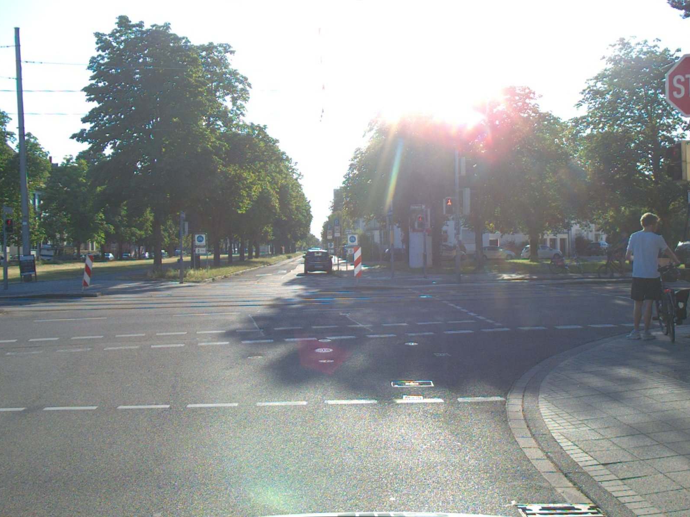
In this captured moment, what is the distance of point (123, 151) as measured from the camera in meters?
37.5

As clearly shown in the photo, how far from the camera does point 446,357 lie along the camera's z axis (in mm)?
9717

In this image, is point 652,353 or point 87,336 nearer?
point 652,353

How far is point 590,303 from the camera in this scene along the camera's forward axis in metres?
16.5

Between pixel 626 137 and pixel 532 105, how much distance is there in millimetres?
6469

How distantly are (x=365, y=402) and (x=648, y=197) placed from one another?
30613 millimetres

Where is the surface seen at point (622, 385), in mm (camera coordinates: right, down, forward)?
(2934, 1286, 7322)

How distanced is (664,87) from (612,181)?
2491 centimetres

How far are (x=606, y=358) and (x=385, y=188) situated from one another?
119 feet

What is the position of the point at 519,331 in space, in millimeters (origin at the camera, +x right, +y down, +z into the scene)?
(3034, 1221, 12106)

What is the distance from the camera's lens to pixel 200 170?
36.9m

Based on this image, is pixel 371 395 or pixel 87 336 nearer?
pixel 371 395

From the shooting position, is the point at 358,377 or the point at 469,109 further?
the point at 469,109

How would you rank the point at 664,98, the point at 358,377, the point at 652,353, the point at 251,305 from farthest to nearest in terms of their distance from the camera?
1. the point at 251,305
2. the point at 664,98
3. the point at 652,353
4. the point at 358,377

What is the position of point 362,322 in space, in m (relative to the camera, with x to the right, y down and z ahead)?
(0.34, 1.21, 13.72)

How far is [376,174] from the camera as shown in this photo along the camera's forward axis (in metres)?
46.2

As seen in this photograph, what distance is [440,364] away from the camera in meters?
9.17

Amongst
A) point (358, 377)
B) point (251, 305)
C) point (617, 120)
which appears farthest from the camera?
point (617, 120)

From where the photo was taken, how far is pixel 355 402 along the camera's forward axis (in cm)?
719

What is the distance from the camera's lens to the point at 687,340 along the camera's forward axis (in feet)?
33.1

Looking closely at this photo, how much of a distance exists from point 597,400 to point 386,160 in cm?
3713

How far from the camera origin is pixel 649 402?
653 cm

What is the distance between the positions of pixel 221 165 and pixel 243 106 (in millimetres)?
6078
